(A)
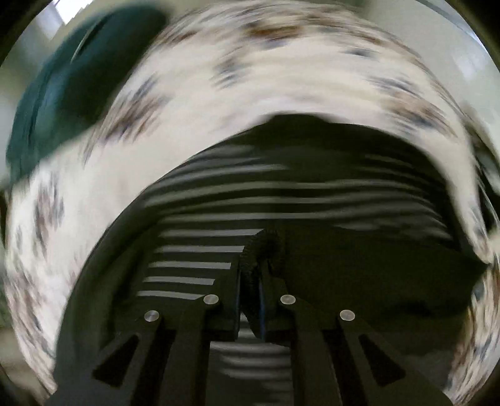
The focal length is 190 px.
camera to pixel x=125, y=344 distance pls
About 46 mm.
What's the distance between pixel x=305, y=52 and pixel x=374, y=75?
About 71 mm.
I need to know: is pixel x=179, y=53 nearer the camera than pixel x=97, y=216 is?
Nope.
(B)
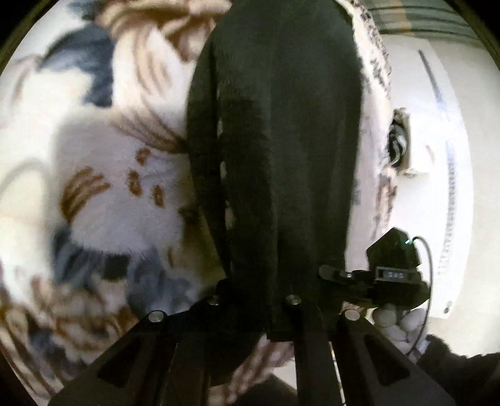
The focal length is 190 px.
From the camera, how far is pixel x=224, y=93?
About 88 mm.
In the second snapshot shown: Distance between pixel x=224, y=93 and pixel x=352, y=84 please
About 232 mm.
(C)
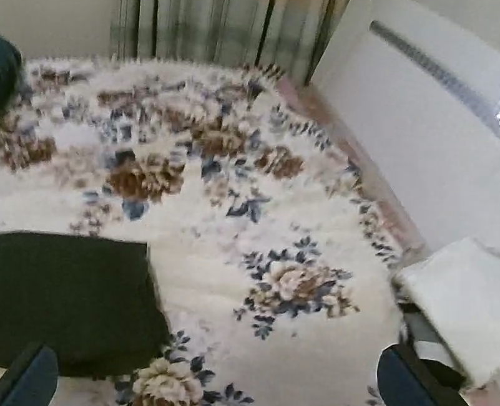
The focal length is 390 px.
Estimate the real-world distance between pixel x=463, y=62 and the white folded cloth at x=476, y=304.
About 513 mm.
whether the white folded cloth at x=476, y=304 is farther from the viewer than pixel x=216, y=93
Nope.
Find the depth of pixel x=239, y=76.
About 1291 mm.
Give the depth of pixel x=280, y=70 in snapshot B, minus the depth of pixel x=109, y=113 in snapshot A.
-160 mm.
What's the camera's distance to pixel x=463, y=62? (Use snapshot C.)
About 719 mm.
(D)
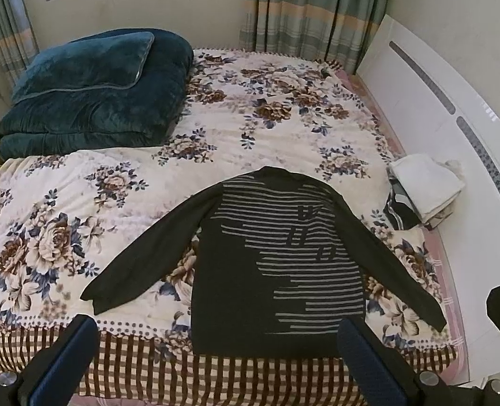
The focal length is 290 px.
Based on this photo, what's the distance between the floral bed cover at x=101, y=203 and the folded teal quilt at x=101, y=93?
About 469 mm.
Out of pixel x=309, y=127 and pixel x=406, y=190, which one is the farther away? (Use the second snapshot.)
Pixel x=406, y=190.
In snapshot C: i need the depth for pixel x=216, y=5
About 1267 mm.
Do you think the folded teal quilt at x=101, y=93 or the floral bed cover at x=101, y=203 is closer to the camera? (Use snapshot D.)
The floral bed cover.
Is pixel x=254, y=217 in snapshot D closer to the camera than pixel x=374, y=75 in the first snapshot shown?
Nope.
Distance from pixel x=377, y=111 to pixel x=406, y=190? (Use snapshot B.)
About 456 mm.
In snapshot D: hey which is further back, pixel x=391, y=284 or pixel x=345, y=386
Pixel x=391, y=284.
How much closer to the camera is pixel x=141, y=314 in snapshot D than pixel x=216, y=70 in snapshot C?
633 mm.
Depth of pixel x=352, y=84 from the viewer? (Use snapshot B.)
About 206 mm.
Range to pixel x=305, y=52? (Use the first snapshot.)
About 133 mm.
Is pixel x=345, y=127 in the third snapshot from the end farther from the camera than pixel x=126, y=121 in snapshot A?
Nope.
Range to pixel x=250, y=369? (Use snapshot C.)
About 548 mm.
